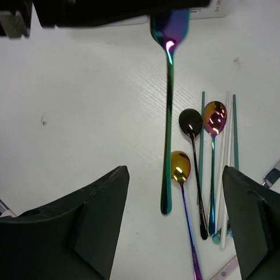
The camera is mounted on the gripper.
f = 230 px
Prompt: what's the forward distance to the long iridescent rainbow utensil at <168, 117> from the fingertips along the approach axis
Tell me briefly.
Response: Close to 0.201 m.

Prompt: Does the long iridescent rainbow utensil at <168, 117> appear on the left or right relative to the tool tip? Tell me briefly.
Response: Left, I think.

